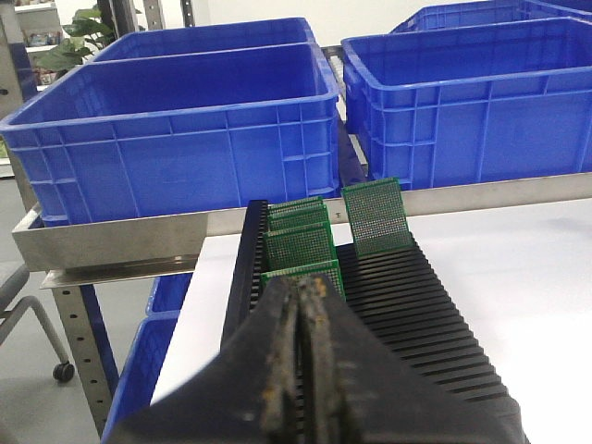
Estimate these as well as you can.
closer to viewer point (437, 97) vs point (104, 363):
point (437, 97)
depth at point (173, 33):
108 centimeters
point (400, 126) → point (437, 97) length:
6 centimeters
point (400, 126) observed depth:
58 centimeters
